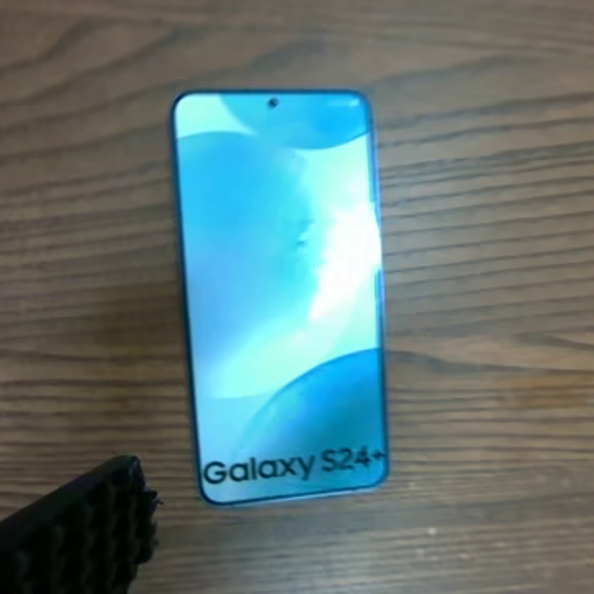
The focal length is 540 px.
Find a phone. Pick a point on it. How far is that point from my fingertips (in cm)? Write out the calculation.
Where the fingertips would meet: pixel (370, 487), depth ≈ 9.5 cm
Phone: pixel (279, 297), depth ≈ 20.6 cm
Ahead = object depth - fingertip depth = 20.6 - 9.5 = 11.1 cm
Right of the fingertips ≈ -3.6 cm
Down from the fingertips ≈ -3.4 cm
Distance = √(ahead² + right² + down²) = √(11.1² + (-3.6)² + (-3.4)²) = 12.2 cm
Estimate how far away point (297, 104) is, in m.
0.20
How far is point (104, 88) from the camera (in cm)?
20.0
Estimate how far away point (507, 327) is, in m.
0.23
